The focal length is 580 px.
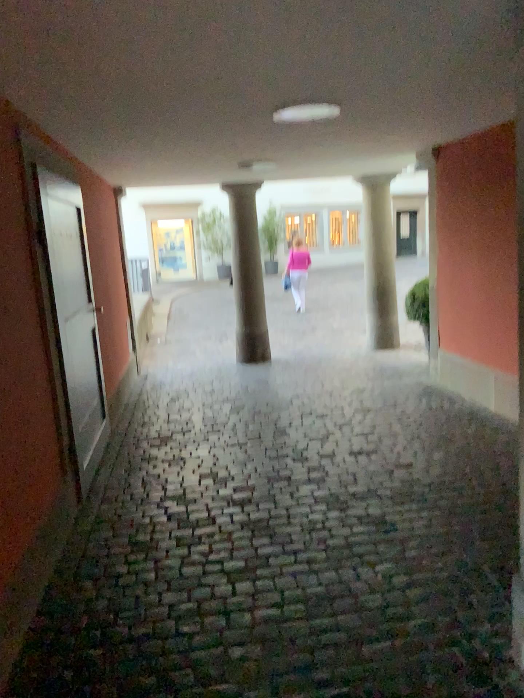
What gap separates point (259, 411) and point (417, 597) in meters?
2.57

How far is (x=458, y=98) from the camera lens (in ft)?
11.2

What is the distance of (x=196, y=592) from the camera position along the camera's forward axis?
228cm

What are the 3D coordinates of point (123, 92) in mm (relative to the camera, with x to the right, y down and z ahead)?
(-662, -1193, 2779)

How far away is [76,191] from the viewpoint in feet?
12.2

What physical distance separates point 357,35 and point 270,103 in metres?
1.16

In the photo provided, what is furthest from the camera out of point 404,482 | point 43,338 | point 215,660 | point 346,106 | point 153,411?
point 153,411

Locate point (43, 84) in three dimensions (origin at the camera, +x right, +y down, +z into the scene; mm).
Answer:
(-946, -1120, 2525)

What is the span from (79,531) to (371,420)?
7.30 ft

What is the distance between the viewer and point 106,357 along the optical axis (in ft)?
16.1

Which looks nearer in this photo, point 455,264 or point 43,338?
point 43,338

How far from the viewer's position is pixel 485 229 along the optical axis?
444cm

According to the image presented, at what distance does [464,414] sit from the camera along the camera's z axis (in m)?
4.20

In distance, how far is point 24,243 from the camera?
2.60 metres

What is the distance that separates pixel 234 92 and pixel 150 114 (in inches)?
26.7

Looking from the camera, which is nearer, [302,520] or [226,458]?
[302,520]

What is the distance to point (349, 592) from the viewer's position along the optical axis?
222 cm

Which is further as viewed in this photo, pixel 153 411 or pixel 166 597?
pixel 153 411

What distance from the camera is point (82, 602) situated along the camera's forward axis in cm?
226

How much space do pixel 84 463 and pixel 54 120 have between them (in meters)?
2.05

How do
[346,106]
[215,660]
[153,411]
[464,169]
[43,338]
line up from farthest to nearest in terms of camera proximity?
[153,411] → [464,169] → [346,106] → [43,338] → [215,660]

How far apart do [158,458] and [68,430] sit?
865 mm

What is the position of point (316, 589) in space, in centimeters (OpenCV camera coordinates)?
(22, 96, 225)
